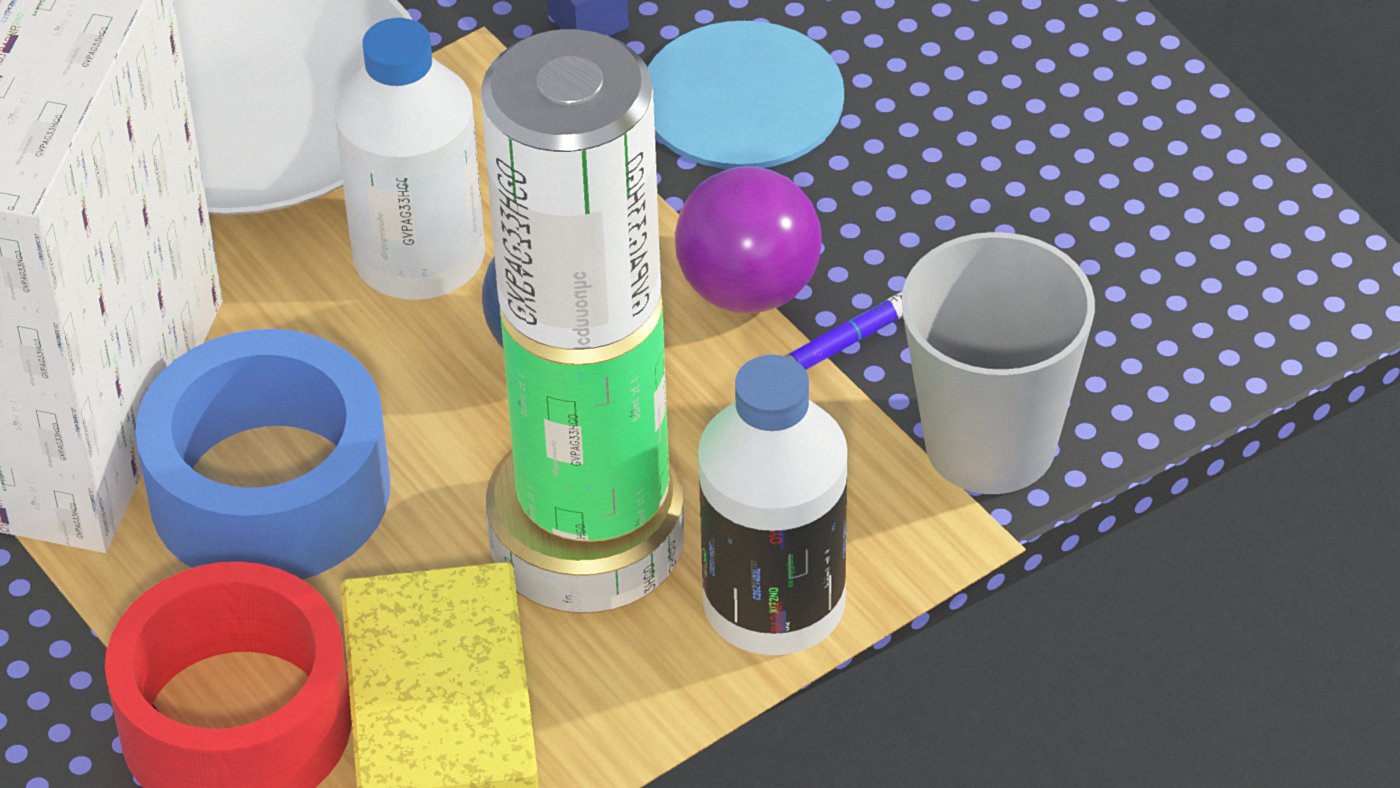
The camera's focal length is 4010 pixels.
Along the camera's viewing axis, the bottle at x=409, y=167 is 1.78 m out.
The picture puts pixel x=478, y=323 at a depth of 1.83 m.
In camera coordinates, the can at x=573, y=194 has a depth of 1.54 m.
Judging by eye, the coaster at x=744, y=94 is 1.92 m from the camera.
The distance between the lens and pixel x=663, y=156 is 1.90 m.
In this photo, of pixel x=294, y=39 and pixel x=838, y=690, the more distant one is pixel x=838, y=690.
